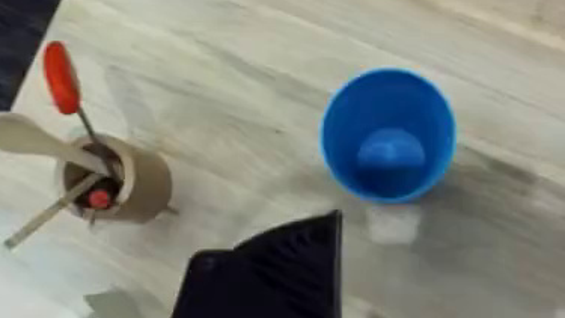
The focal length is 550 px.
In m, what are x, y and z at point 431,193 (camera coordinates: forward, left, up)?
(0.391, -0.109, -0.025)

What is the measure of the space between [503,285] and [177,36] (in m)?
0.314

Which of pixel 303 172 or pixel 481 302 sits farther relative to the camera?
pixel 303 172

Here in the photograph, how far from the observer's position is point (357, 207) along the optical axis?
0.401 m

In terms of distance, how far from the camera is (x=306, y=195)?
16.20 inches

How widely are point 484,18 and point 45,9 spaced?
1.386 meters

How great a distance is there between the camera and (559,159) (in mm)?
375

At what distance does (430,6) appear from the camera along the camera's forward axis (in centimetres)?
41.5

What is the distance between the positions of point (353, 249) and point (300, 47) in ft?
0.526

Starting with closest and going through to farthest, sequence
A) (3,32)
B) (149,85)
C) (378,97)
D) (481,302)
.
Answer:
1. (378,97)
2. (481,302)
3. (149,85)
4. (3,32)

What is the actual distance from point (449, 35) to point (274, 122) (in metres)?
0.147

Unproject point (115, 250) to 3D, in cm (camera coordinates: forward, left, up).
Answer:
(43.7, 12.8, -7.2)

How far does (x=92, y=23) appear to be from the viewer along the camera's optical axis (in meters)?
0.474

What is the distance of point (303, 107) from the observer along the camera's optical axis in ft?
1.389

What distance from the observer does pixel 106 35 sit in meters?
0.469

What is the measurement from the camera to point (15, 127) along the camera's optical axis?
360 mm

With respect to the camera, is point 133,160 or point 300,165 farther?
point 300,165

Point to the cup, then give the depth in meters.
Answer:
(387, 134), 0.404 meters
